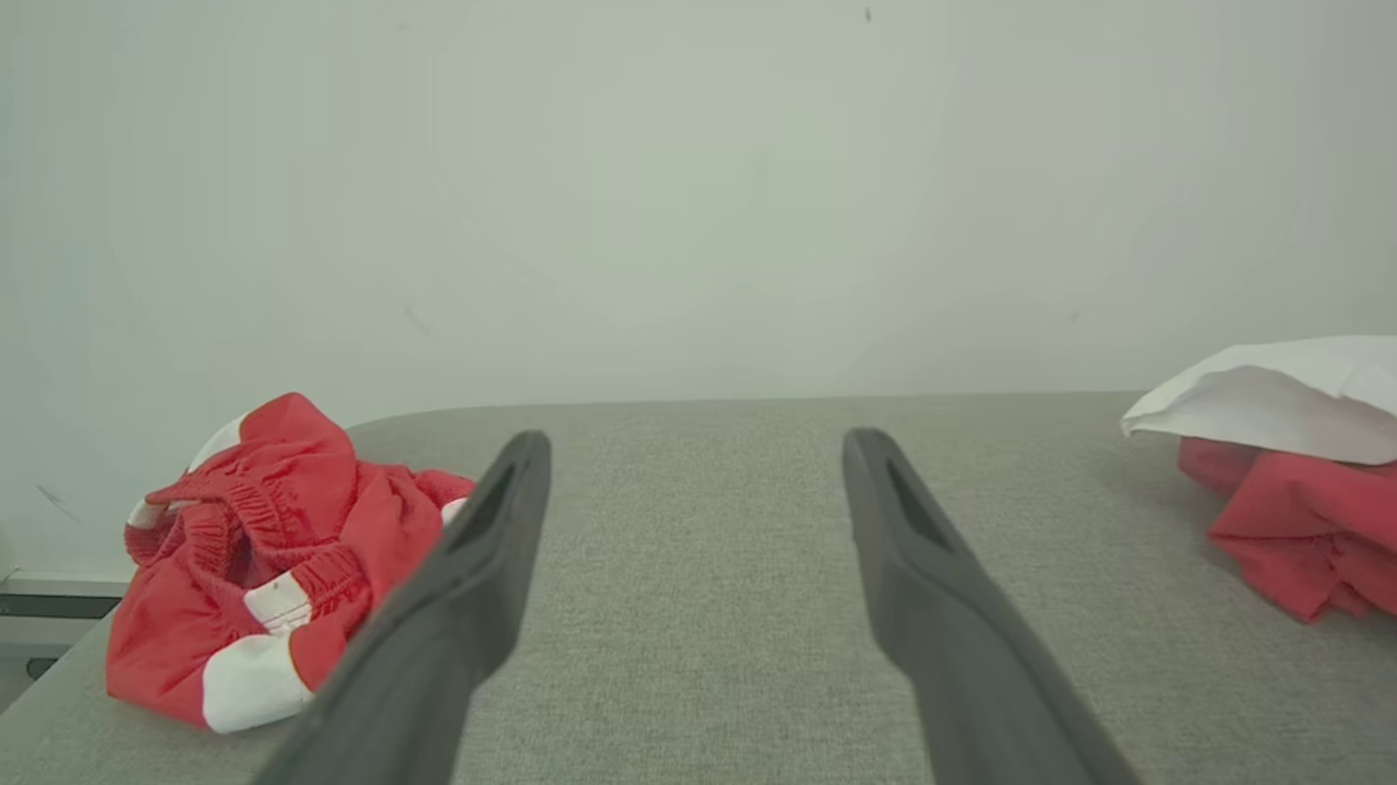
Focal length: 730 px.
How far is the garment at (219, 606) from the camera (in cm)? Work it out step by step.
True size ≈ 15.4 cm
Endpoints: (140, 705), (351, 443)
Size in pixels = sqrt((351 - 140)^2 + (705 - 443)^2) = 336 px
Distance = focal length * true size / size in pixels = 730 * 15.4 / 336 = 33.5 cm
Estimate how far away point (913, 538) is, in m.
0.085
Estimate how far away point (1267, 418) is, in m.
0.292
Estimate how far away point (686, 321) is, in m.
0.660
